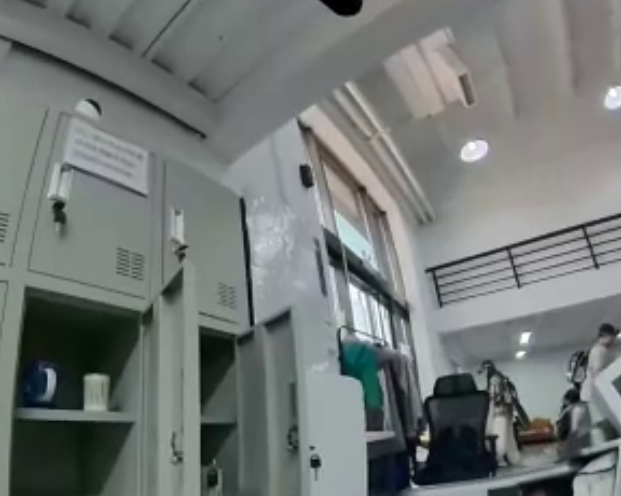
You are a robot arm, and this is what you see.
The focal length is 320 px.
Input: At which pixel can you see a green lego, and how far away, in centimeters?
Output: no green lego visible
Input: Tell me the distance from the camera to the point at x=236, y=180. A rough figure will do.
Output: around 205 centimetres
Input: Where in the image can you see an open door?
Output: x=326, y=445
